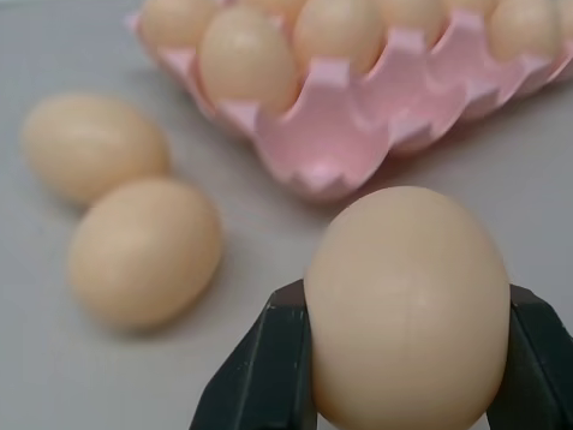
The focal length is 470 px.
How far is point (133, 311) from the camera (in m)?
0.128
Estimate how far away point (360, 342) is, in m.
0.072
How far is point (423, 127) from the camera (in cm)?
17.6
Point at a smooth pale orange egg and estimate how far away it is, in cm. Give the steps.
Position in the image: (340, 24)
Edges: (296, 25), (385, 27)
Size in the image = √((385 - 296)² + (27 - 25)²) = 89 px
True size ≈ 3.9 cm
Distance = focal length × true size / size in the image = 470 × 3.9 / 89 = 20.6 cm
